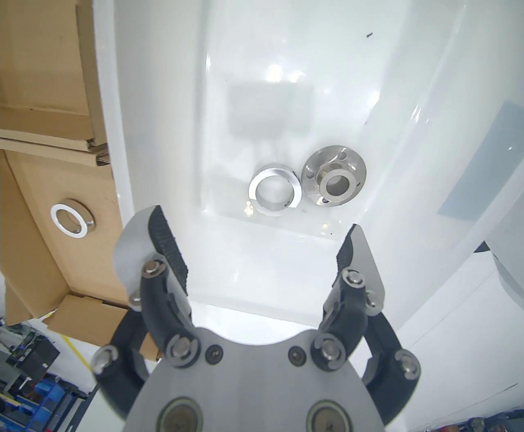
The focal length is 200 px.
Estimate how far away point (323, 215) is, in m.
0.205
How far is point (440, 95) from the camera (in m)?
0.140
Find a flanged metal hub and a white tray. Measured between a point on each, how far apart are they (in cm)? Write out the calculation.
Flanged metal hub: pixel (334, 174), depth ≈ 15.6 cm
White tray: pixel (263, 101), depth ≈ 15.6 cm
Difference across the image ≈ 8.3 cm
Depth difference = 15.6 - 15.6 = 0.0 cm
Total distance = √(difference across the image² + depth difference²) = √(8.3² + 0.0²) = 8.3 cm
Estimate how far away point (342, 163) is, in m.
0.158
